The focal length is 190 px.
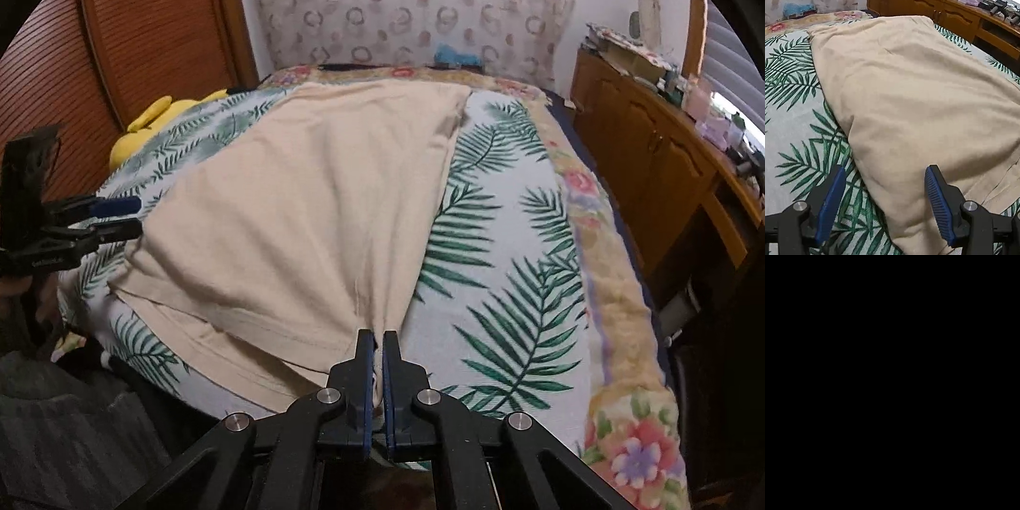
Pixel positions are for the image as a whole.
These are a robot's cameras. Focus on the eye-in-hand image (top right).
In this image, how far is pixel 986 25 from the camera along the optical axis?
43.61 inches

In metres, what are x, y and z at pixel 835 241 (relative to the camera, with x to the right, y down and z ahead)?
(-0.040, 0.082, 0.113)

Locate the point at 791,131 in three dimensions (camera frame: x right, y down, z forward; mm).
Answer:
(-100, 5, 169)

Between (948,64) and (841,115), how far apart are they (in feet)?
0.53

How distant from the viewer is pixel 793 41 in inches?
11.82

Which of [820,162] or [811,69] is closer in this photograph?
[820,162]

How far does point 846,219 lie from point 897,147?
69 millimetres

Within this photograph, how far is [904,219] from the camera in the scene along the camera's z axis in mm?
119

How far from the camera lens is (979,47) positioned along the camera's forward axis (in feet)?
4.10

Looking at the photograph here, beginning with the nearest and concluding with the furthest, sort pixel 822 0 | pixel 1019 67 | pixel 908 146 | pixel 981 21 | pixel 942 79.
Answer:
1. pixel 908 146
2. pixel 942 79
3. pixel 1019 67
4. pixel 981 21
5. pixel 822 0

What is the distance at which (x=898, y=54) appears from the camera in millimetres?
256

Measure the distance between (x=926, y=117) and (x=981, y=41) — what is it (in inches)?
54.14

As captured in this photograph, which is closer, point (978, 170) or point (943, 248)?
point (943, 248)

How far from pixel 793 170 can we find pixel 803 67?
16.6 cm

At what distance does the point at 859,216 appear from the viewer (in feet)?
0.42

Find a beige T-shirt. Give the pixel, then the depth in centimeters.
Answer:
(919, 107), 17.5 centimeters

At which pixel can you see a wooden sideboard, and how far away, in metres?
(925, 6), 1.395 metres

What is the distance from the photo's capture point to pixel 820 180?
0.14 meters

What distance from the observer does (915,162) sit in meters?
0.14
